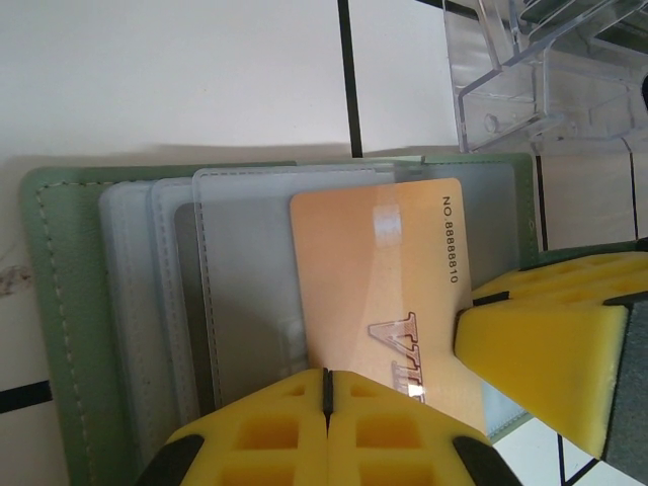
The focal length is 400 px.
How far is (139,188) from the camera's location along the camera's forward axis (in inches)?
3.05

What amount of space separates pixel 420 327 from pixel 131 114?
8.7 cm

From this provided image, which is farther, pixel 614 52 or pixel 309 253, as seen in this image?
pixel 614 52

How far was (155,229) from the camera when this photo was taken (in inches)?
3.07

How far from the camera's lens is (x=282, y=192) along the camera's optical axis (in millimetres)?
91

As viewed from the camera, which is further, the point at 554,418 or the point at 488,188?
the point at 488,188

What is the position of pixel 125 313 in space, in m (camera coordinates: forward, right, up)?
(0.076, -0.037, -0.013)

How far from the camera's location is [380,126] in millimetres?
122

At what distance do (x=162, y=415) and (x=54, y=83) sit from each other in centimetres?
6.8

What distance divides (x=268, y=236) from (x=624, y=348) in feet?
0.264

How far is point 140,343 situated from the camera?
3.03 inches

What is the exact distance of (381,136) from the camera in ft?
0.400

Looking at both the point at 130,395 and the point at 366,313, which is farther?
the point at 366,313

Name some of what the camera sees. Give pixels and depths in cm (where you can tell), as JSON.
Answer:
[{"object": "clear sleeve", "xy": [244, 263]}, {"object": "card holder", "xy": [61, 305], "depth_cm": 7.3}, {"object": "white tiled table", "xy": [153, 71], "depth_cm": 8.6}, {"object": "clear plastic box", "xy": [527, 91]}, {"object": "credit card", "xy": [375, 274], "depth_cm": 10.1}]

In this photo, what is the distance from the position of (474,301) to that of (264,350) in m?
0.068

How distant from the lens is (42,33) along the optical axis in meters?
0.075

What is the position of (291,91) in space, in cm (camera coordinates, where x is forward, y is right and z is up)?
(10.5, -0.8, 4.0)

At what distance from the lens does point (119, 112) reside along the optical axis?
3.25 inches
